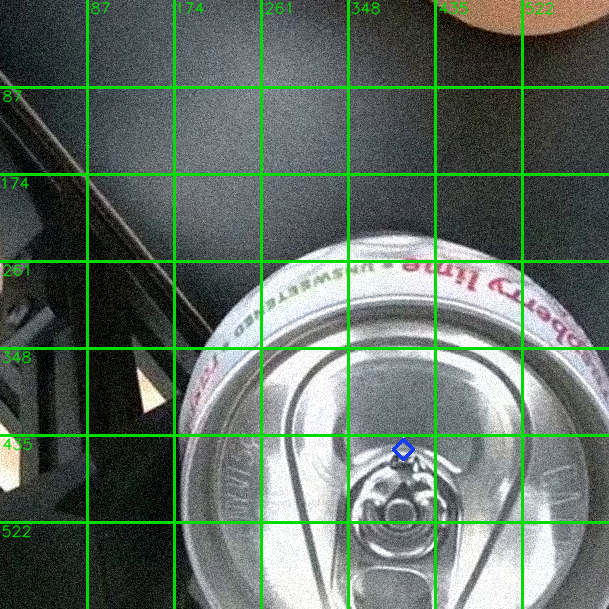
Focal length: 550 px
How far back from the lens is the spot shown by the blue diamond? The spot shown by the blue diamond sits about 7.4 centimeters away.
